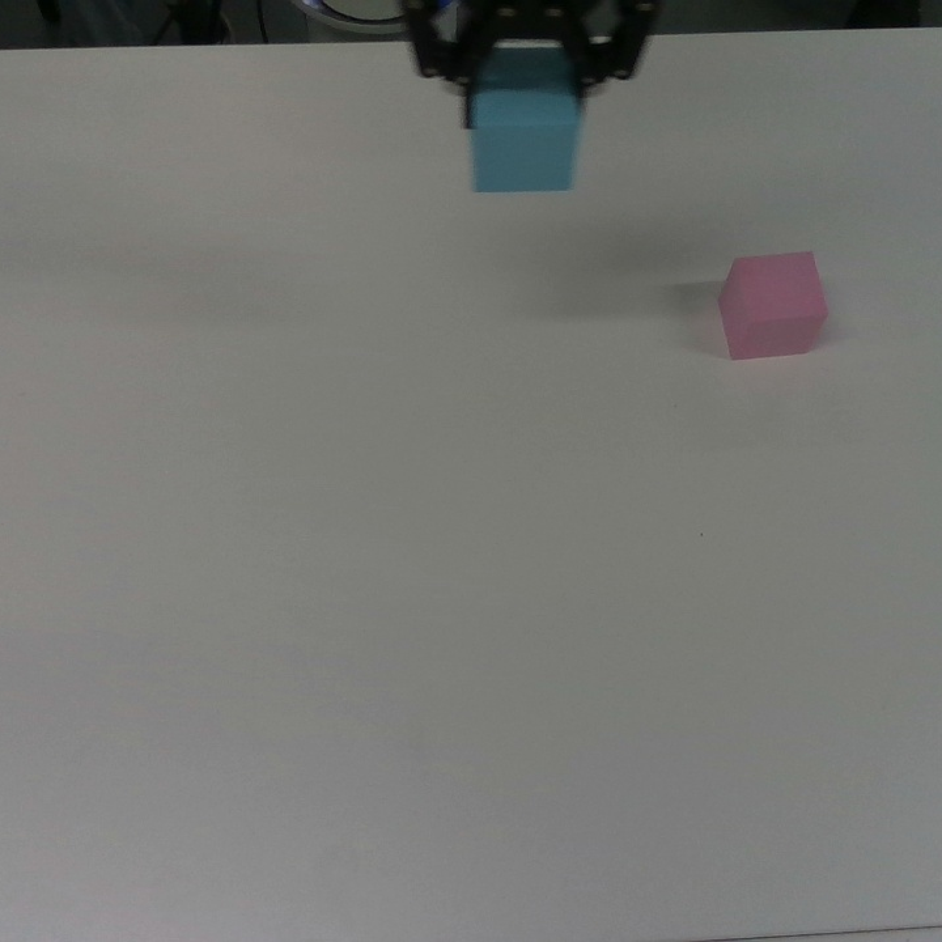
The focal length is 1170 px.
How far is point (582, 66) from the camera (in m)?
0.659
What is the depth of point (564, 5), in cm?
61.6
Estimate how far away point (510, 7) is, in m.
0.613
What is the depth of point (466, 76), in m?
0.666
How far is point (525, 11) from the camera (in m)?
0.625
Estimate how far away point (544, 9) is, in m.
0.617
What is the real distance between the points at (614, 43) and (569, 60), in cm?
3.5
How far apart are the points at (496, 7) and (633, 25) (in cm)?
7.7
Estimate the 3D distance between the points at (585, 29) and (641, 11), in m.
0.043
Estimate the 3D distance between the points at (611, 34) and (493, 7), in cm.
8.2
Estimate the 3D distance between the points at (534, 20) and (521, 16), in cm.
0.8
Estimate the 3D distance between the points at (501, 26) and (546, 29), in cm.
2.8
